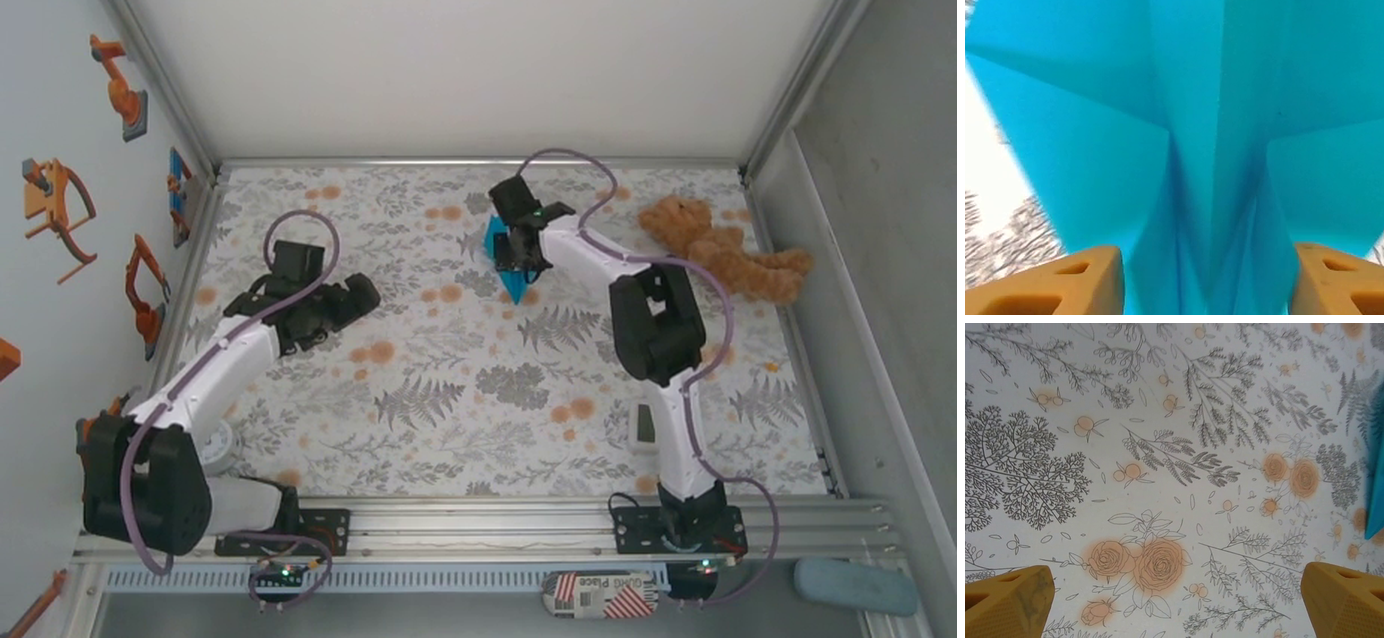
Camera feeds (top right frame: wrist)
### Compute the distance along the gripper's forward axis from the finger tips to the plane at <1225, 26>. Measure in cm. A rough figure will do.
around 3 centimetres

### Which way and how far, horizontally and vertically, to line the fingers up with the plane at <1225, 26>? Measure in cm. A rough figure will do.
0 centimetres right, 4 centimetres up

